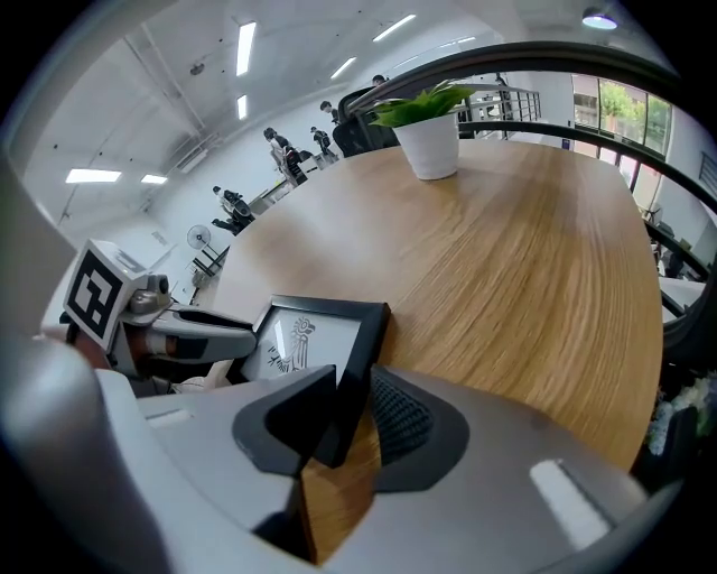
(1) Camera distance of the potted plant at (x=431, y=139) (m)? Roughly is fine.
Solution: Around 0.19 m.
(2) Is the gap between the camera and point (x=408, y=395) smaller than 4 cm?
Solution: no
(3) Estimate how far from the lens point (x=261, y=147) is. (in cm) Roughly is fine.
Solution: Roughly 385 cm from the viewpoint.
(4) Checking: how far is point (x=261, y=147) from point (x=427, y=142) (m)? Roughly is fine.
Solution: They're about 6.10 m apart.
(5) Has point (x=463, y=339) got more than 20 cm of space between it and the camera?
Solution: no
